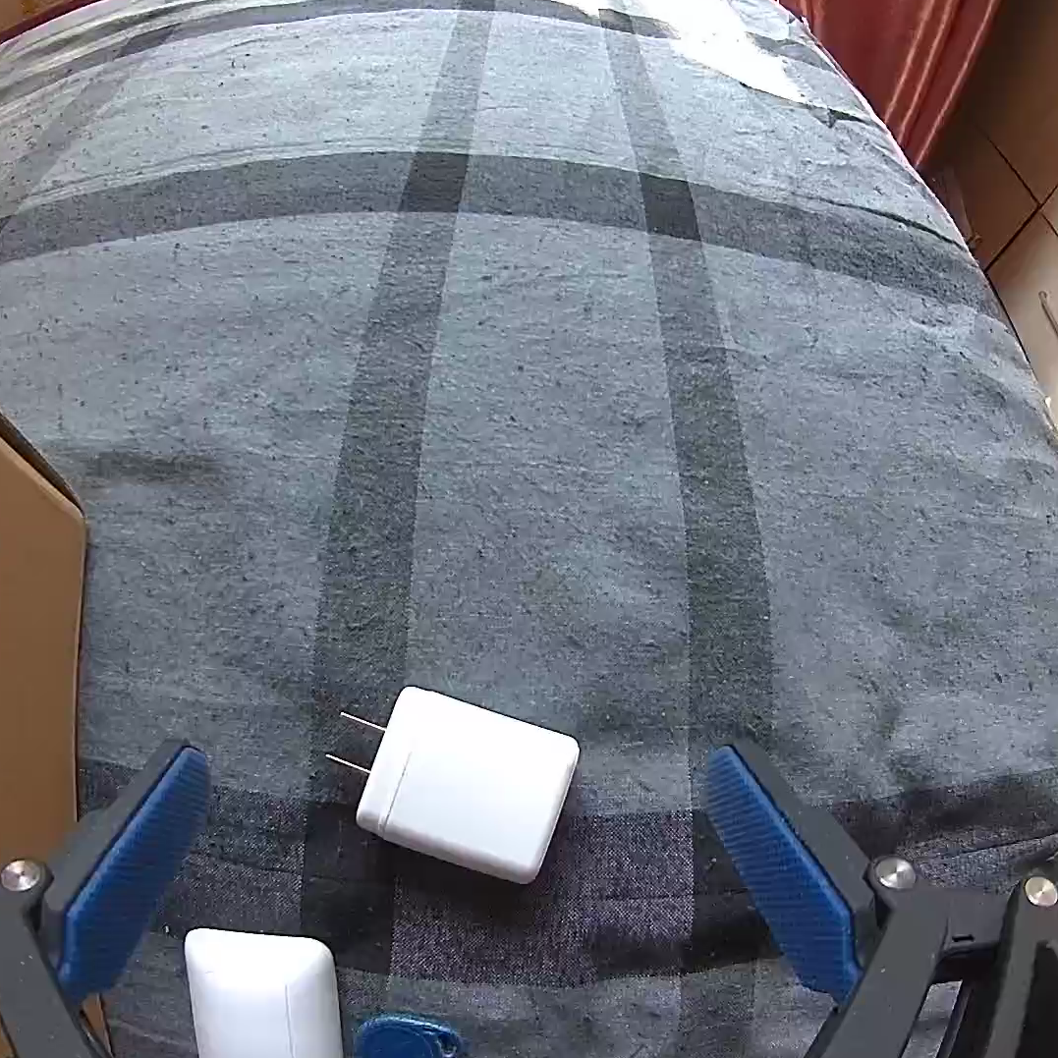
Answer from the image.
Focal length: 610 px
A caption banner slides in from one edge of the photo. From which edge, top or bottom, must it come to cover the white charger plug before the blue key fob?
Top.
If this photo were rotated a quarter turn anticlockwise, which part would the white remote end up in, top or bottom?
Bottom.
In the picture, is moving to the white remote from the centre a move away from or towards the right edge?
Away from.
